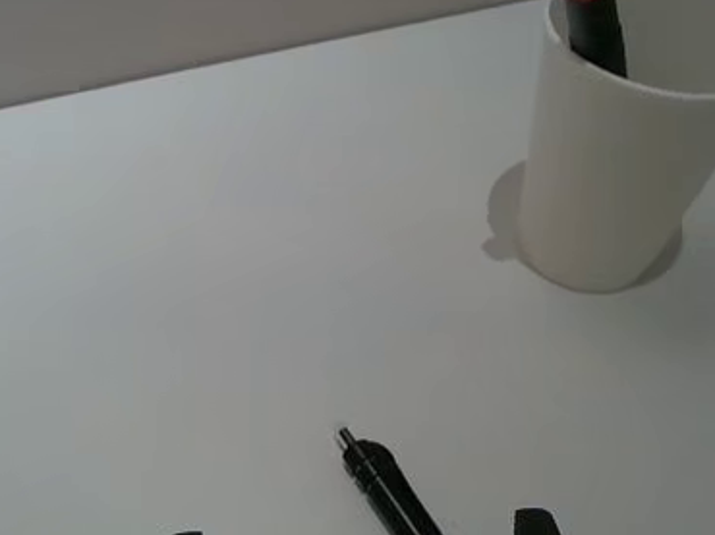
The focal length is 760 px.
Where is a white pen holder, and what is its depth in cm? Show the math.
Position in the image: (648, 136)
Edge pixels: (540, 62), (708, 179)
Apparent size = sqrt((708 - 540)^2 + (179 - 62)^2) = 205 px
True size ≈ 7.7 cm
Distance from the camera = focal length * true size / apparent size = 760 * 7.7 / 205 = 28.5 cm
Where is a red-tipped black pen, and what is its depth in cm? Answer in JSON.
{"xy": [600, 12], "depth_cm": 24.1}
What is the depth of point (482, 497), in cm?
28.1
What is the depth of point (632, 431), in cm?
30.3
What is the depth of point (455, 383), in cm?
31.3
